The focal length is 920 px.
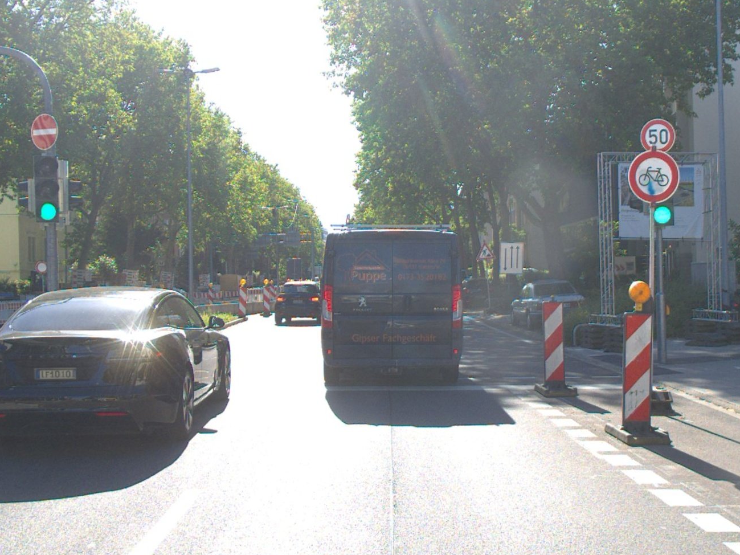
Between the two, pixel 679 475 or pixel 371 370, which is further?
pixel 371 370

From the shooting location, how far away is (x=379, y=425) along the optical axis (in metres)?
9.55

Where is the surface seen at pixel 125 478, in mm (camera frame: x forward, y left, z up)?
(7154, 1888, -1477)

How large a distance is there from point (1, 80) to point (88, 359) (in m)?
37.5

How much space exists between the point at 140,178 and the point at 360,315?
52.6 m

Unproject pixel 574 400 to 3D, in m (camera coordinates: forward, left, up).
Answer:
(11.45, -2.56, -1.47)

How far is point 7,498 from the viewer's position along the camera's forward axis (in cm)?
669

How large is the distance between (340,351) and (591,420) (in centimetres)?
394

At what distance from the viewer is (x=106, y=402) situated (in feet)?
24.5

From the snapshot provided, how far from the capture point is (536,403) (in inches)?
446

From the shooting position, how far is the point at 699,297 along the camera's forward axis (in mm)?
21926

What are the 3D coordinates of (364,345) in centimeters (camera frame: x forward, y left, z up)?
(1264, 7, -88)

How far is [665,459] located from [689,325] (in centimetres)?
1384

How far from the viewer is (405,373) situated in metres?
12.5

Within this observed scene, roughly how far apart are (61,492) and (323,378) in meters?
7.43

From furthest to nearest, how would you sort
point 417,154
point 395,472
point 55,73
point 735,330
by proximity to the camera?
point 55,73 > point 417,154 > point 735,330 > point 395,472

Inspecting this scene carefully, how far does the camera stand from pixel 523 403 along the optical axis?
36.8 ft

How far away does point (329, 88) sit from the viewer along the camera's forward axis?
123ft

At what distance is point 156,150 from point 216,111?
14.5 metres

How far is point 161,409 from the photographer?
25.4 feet

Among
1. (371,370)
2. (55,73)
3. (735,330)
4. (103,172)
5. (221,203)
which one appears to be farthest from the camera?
(221,203)

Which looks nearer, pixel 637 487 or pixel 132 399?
pixel 637 487

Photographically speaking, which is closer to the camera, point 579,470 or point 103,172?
point 579,470
